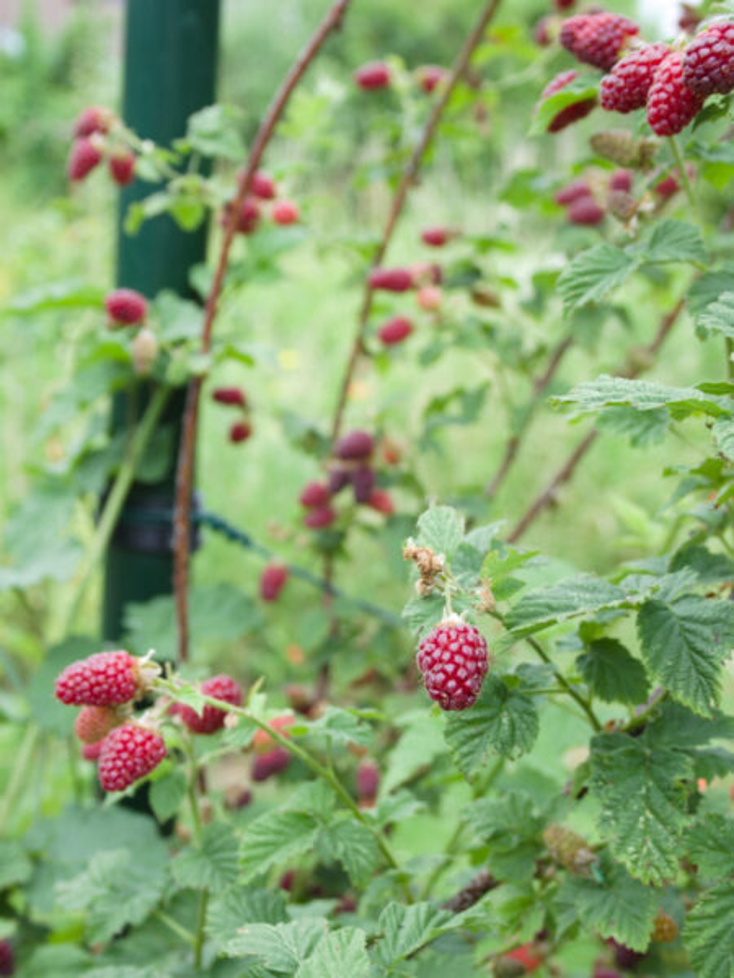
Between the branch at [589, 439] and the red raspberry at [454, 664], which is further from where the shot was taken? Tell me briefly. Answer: The branch is deeper.
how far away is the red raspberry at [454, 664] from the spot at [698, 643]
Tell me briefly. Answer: Estimated: 8.4 cm.
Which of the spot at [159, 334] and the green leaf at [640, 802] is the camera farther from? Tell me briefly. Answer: The spot at [159, 334].
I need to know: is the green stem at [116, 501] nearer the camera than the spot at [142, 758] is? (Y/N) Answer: N
